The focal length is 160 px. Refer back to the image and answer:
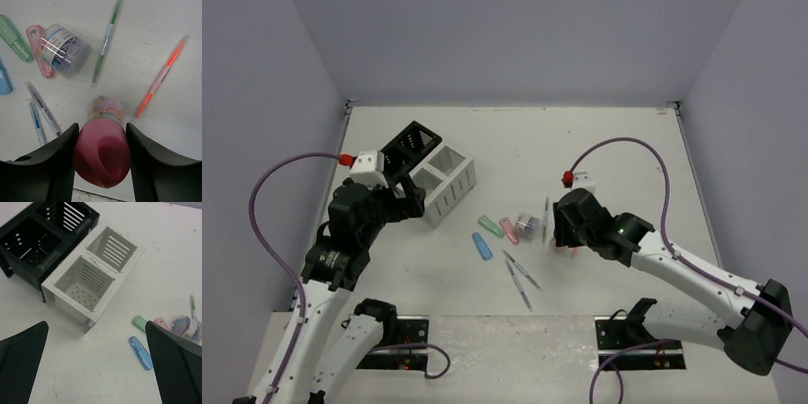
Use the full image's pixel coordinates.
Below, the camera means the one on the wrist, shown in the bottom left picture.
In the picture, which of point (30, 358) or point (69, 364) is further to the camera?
point (69, 364)

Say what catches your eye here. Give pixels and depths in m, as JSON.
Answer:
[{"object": "white box", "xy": [92, 273], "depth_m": 0.313}, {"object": "black box", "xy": [38, 235], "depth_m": 0.328}, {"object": "blue stick", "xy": [141, 352], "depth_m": 0.380}]

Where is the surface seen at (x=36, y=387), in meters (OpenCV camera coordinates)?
(-0.128, 0.169, 0.324)

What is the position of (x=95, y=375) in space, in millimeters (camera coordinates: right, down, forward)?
(-11, 157, 355)

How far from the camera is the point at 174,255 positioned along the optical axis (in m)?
0.515

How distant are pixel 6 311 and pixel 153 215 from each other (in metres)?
0.532

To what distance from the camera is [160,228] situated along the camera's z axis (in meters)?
0.539

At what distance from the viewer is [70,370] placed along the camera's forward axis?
34.7 cm

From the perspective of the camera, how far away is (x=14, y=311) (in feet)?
1.177

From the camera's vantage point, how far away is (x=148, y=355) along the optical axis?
0.381 m

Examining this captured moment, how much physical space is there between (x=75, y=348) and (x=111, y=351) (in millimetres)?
84

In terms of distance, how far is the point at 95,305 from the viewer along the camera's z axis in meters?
0.381

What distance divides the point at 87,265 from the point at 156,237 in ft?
1.088

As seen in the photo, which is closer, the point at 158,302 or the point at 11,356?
the point at 11,356

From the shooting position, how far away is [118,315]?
1.344 feet

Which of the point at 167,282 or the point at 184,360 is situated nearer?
the point at 184,360

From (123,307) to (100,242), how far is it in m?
0.167

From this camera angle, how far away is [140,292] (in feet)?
1.460
